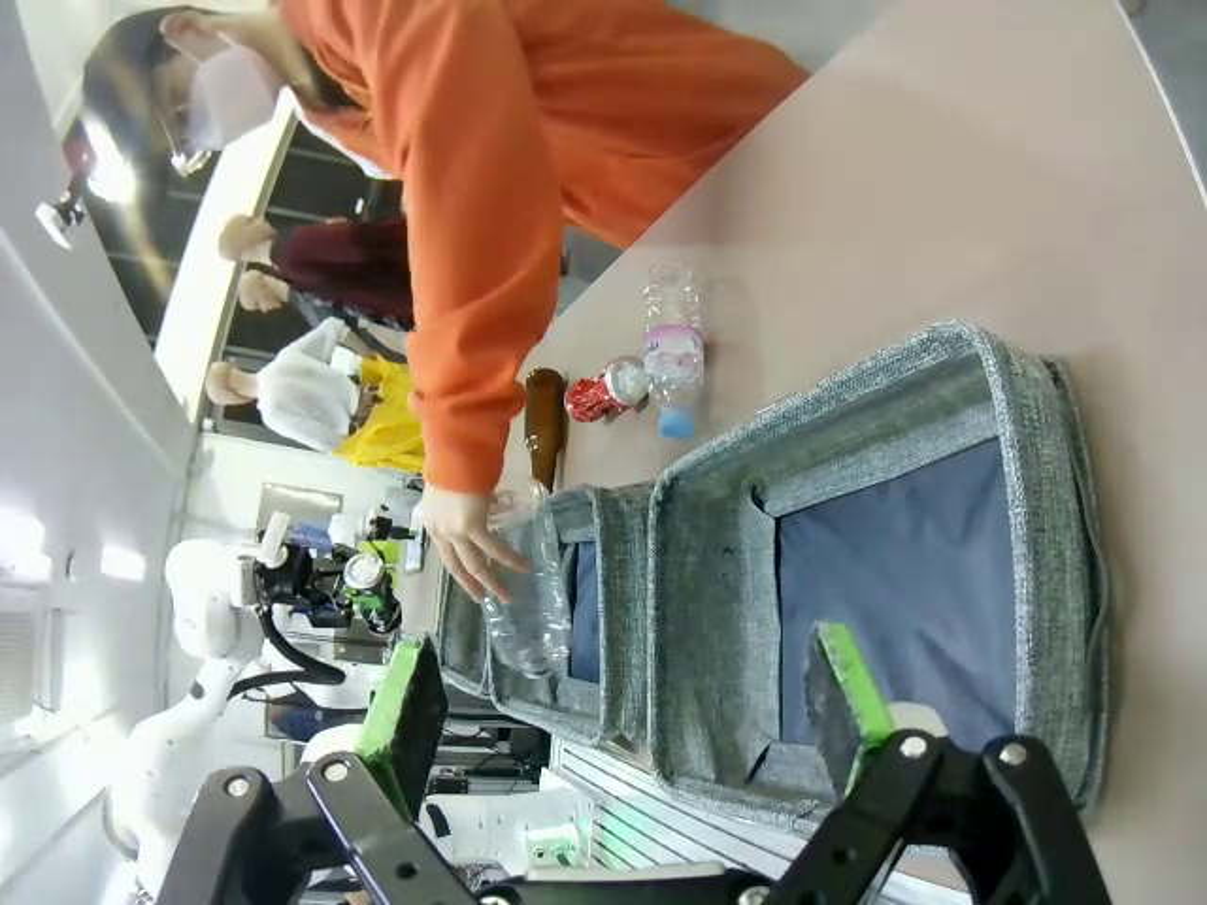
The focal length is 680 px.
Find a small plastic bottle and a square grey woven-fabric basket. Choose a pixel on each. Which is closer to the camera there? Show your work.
Small plastic bottle: pixel (672, 300), depth ≈ 61.9 cm
Square grey woven-fabric basket: pixel (949, 391), depth ≈ 31.2 cm
Comparison: 31.2 < 61.9
Answer: square grey woven-fabric basket
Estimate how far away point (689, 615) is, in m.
0.474
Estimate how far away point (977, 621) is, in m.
0.304
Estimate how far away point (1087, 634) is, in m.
0.223
